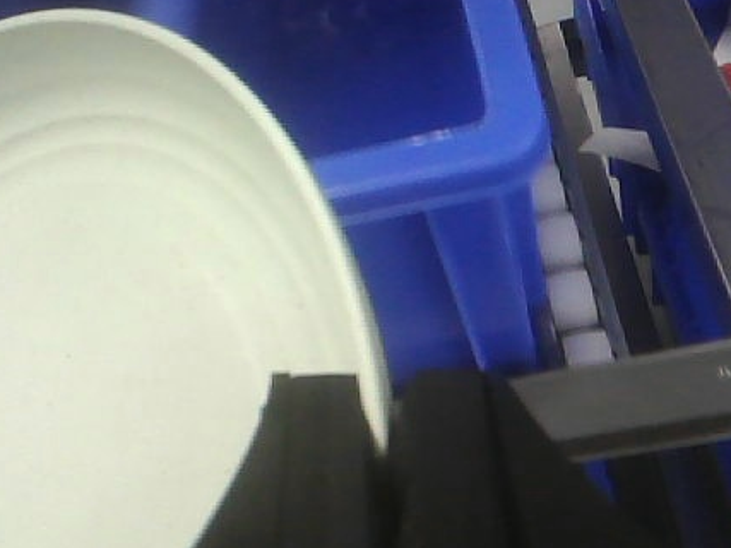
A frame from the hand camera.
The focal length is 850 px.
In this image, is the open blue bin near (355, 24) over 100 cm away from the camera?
No.

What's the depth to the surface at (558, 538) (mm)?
Approx. 82 mm.

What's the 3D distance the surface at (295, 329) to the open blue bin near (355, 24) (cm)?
Approx. 46.7 cm.

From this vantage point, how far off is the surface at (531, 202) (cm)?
Approx. 32.0 cm.

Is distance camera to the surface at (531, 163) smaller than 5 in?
No.

